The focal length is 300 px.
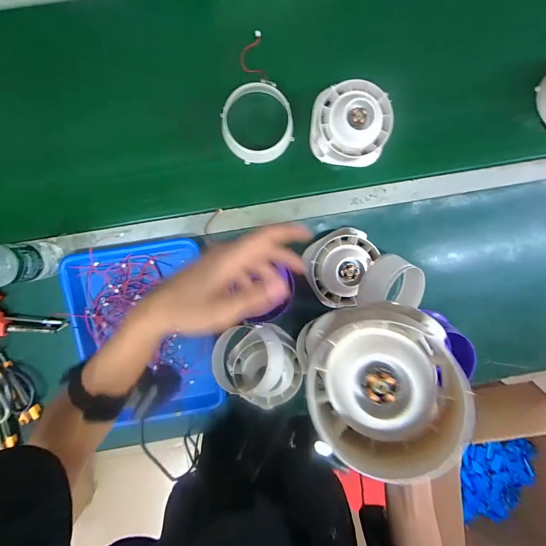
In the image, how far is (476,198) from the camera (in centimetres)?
57.6

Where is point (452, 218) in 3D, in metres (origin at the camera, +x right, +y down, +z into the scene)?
(0.365, -0.111, 0.591)

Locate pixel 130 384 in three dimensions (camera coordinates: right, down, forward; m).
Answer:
(-0.148, 0.115, 0.315)

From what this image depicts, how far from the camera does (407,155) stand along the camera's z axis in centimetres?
67.6

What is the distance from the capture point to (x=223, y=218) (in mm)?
551

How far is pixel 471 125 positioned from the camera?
0.599 meters

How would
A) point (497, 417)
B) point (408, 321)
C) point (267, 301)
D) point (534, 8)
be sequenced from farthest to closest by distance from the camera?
1. point (497, 417)
2. point (534, 8)
3. point (408, 321)
4. point (267, 301)

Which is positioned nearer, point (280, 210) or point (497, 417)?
point (280, 210)

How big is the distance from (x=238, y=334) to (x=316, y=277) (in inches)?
7.55

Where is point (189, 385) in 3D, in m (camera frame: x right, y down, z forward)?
(-0.161, 0.216, 0.588)

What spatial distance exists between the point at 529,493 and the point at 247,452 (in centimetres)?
141.1

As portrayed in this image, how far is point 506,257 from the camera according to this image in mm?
593

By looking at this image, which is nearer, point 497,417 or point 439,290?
point 439,290

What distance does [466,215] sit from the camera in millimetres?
587

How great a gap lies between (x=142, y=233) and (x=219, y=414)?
38.0 cm

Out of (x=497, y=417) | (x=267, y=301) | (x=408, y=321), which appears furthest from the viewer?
(x=497, y=417)

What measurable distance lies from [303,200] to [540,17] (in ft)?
1.769

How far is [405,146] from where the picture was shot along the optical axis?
0.675 metres

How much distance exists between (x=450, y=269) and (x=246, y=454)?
52.6 cm

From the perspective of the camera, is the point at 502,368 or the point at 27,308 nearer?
the point at 27,308

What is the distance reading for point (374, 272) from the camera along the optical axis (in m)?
0.505

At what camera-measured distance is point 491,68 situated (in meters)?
0.560

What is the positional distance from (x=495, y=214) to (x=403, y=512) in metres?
0.540
